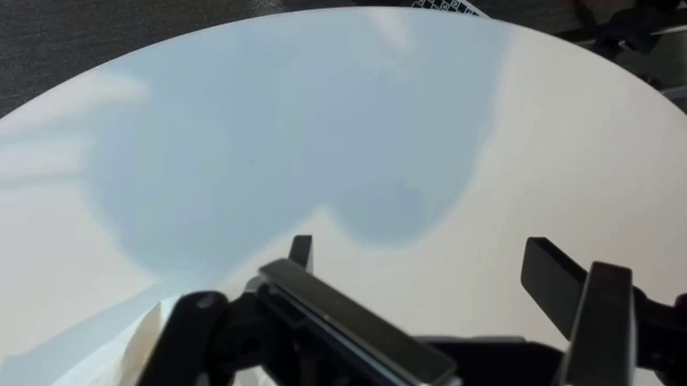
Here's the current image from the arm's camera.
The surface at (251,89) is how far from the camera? Roughly 29.2 cm.
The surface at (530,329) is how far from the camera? Roughly 37.6 cm.
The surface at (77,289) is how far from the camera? Roughly 31.1 cm.
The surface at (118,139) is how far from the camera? Roughly 29.0 cm.
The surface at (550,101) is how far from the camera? Roughly 32.3 cm.
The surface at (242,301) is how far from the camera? Roughly 11.2 cm.
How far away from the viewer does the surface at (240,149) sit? Roughly 30.1 cm.
